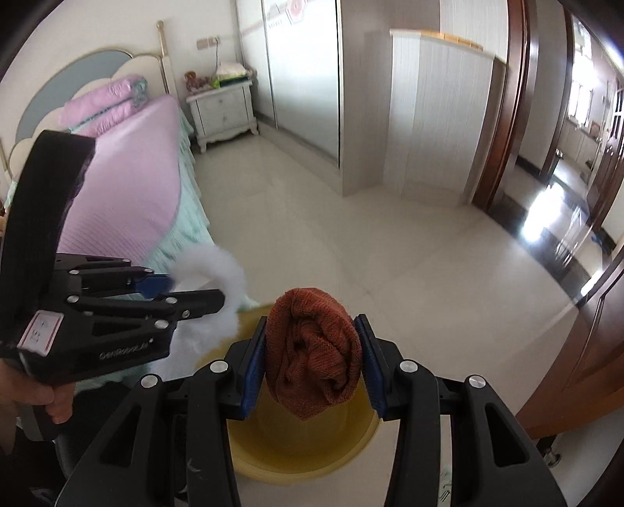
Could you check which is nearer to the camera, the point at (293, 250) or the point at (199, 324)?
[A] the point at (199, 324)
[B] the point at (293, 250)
[A]
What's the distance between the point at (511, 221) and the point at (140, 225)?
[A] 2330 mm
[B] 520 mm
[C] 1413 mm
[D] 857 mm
[C]
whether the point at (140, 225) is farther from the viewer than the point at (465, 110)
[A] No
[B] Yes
[A]
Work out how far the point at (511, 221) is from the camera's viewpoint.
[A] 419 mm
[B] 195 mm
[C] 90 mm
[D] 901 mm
[D]
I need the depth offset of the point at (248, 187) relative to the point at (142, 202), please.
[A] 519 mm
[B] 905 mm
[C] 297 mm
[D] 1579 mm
[B]
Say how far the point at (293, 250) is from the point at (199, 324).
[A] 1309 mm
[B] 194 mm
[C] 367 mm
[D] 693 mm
[D]
